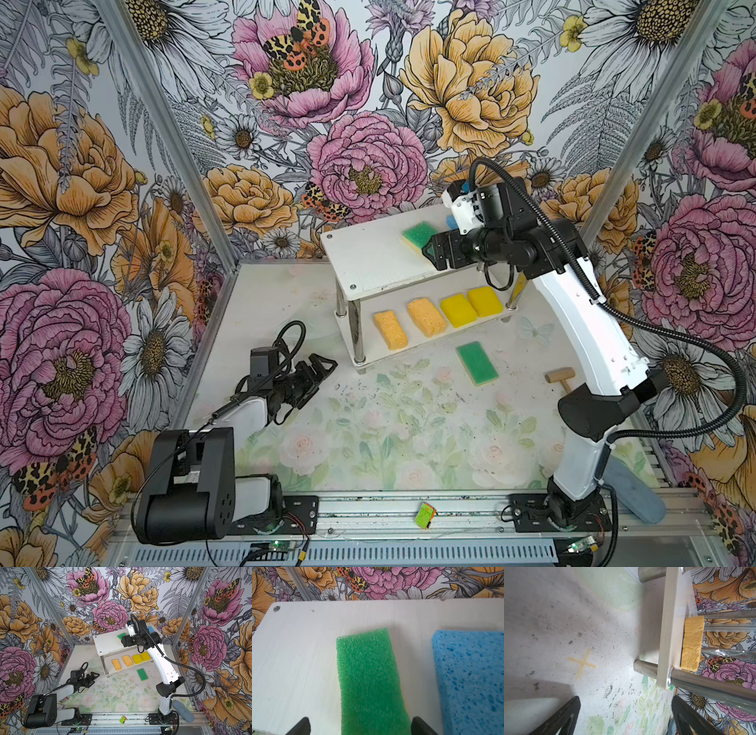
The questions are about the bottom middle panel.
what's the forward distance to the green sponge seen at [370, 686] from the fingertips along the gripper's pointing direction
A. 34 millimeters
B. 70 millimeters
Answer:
A.
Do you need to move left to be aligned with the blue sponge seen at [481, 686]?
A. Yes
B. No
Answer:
B.
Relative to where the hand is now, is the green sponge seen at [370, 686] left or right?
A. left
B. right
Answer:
B.
